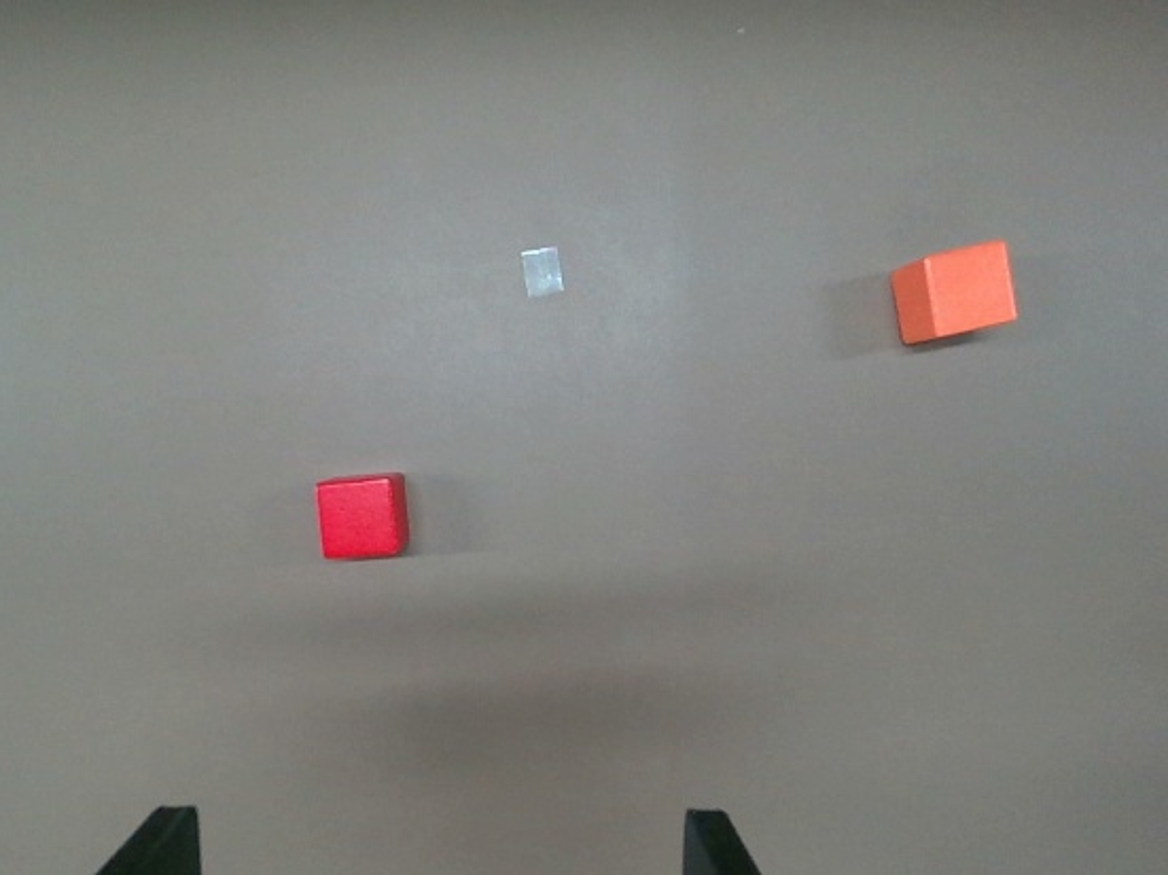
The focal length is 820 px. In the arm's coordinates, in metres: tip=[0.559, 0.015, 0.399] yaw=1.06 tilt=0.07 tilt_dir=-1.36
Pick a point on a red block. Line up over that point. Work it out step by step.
Red block: at (365, 518)
Where the gripper would land: (514, 526)
Gap right in the picture ~ -0.095 m
Gap up in the picture ~ 0.013 m
Picture right, in the arm's axes = (cos(yaw), sin(yaw)) = (cos(1.06), sin(1.06)) = (0.489, 0.872)
Picture up, in the arm's axes = (-sin(yaw), cos(yaw)) = (-0.872, 0.489)
Move = gap right * picture right + gap up * picture up = -0.095 * (0.489, 0.872) + 0.013 * (-0.872, 0.489) = (-0.058, -0.076) m
New position = tip + move = (0.559, 0.015) + (-0.058, -0.076) = (0.501, -0.061) m
Length of the move = sqrt((-0.058)**2 + (-0.076)**2) = 0.096 m
Lined up before the move (within 0.02 m)? 0.096 >= 0.02, so no
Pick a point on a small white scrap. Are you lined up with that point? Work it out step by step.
Small white scrap: at (543, 276)
Where the gripper would land: (514, 526)
Gap right in the picture ~ 0.023 m
Gap up in the picture ~ 0.168 m
Picture right, in the arm's axes = (cos(yaw), sin(yaw)) = (cos(1.06), sin(1.06)) = (0.489, 0.872)
Picture up, in the arm's axes = (-sin(yaw), cos(yaw)) = (-0.872, 0.489)
Move = gap right * picture right + gap up * picture up = 0.023 * (0.489, 0.872) + 0.168 * (-0.872, 0.489) = (-0.135, 0.102) m
New position = tip + move = (0.559, 0.015) + (-0.135, 0.102) = (0.424, 0.117) m
Length of the move = sqrt((-0.135)**2 + 0.102**2) = 0.169 m
Lined up (within 0.02 m)? 0.169 >= 0.02, so no
